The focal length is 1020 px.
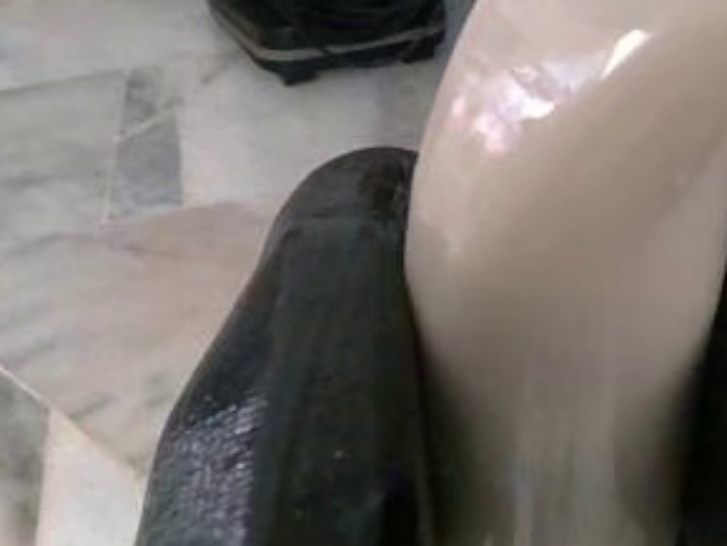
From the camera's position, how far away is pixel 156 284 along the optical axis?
1.08 m

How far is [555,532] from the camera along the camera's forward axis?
0.246 feet

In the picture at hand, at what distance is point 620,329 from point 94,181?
1.19m

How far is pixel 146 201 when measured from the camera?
1.17 metres

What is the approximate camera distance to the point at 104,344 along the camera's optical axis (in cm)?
102.9

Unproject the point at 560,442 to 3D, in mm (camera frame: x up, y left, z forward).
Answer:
(-11, -13, 68)

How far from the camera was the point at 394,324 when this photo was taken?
0.218 feet

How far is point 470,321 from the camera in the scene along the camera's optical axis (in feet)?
0.21

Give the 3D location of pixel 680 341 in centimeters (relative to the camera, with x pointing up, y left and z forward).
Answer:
(-0.4, -2.0, 6.3)

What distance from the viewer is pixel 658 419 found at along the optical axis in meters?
0.07

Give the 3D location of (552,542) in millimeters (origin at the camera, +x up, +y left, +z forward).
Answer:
(-20, -14, 76)

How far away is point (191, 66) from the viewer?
4.436ft

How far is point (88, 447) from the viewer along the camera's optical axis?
94.8cm
